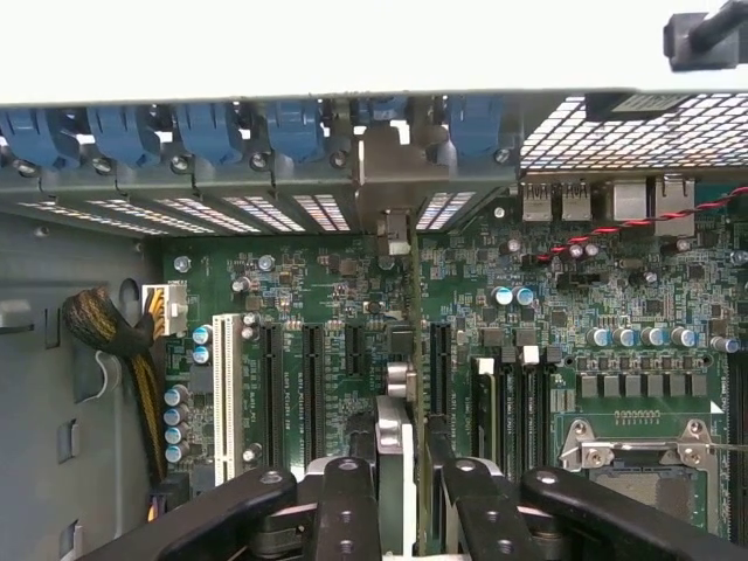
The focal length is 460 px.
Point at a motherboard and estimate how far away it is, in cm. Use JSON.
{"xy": [580, 359], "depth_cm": 22.1}
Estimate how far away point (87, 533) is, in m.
0.18
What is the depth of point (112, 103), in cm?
7.7
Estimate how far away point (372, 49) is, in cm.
7.4
